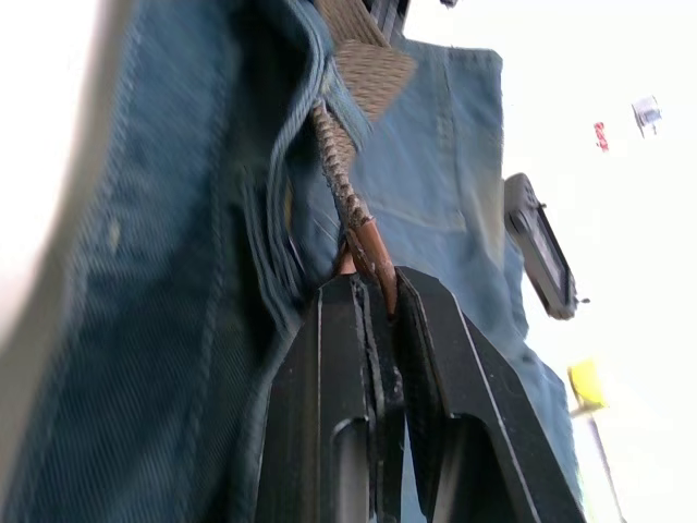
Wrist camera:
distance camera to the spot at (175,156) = 12 cm
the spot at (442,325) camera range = 7 cm
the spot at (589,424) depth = 47 cm
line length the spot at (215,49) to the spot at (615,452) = 59 cm
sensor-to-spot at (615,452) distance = 50 cm
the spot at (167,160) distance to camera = 12 cm
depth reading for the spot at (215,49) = 14 cm
